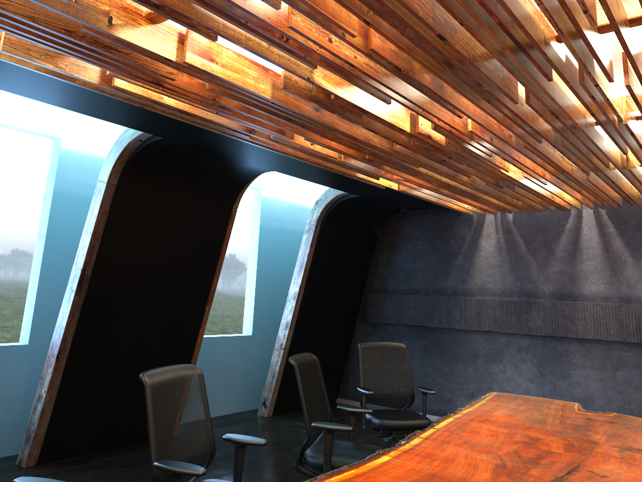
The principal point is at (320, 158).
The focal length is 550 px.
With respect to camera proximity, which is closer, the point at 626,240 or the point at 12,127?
the point at 12,127

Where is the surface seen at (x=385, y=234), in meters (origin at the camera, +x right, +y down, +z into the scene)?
(1.06, 1.25, 9.03)

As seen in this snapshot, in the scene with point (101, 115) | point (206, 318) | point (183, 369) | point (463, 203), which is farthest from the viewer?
point (463, 203)

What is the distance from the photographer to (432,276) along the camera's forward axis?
8.37 meters

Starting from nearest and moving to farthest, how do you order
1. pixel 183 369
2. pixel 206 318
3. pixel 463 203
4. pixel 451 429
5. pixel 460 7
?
pixel 460 7, pixel 183 369, pixel 451 429, pixel 206 318, pixel 463 203

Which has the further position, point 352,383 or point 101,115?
point 352,383

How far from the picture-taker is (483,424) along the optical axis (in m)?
4.04

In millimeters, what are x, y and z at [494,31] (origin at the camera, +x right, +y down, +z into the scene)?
(824, -599, 2603)

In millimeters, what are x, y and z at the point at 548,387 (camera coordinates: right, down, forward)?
(2925, 2945, 7075)

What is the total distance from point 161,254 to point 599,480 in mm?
4429

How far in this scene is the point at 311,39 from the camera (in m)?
2.73

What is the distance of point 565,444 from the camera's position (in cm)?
356

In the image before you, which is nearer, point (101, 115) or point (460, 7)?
point (460, 7)

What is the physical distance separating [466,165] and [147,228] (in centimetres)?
328

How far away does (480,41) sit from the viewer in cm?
266

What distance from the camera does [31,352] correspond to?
5.72 metres

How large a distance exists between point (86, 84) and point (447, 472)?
3104mm

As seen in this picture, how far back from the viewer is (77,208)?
6.30m

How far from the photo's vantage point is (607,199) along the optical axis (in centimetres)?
656

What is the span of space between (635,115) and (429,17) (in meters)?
2.46

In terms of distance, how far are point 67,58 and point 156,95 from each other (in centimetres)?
61

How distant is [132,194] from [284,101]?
2.58 meters

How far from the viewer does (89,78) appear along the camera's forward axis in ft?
11.2
